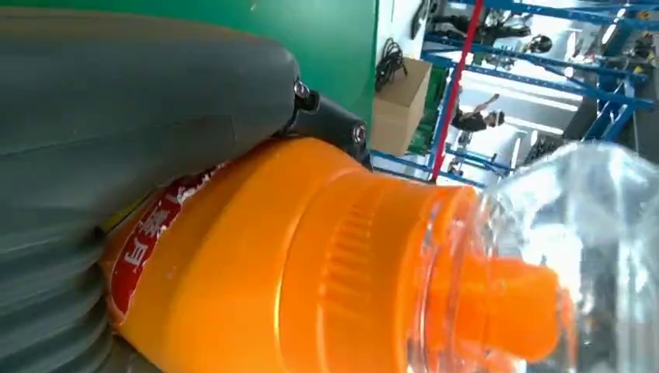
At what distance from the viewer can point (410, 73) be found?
1028 mm

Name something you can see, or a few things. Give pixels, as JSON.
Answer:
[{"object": "bottle", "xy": [326, 272]}]
